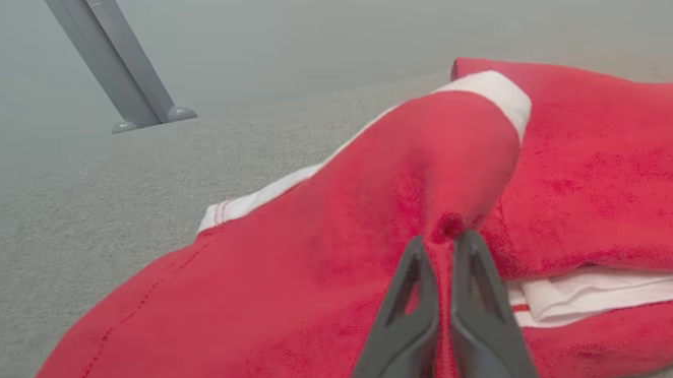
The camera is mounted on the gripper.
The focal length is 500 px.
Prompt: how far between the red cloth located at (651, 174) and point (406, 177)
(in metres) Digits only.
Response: 0.139

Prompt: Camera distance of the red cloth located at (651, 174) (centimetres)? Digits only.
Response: 19.3

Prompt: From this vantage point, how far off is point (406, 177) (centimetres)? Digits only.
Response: 11.9

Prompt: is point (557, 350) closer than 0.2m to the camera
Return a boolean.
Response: True

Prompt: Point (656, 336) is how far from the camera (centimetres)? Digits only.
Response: 15.0

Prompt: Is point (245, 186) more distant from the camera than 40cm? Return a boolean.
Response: False

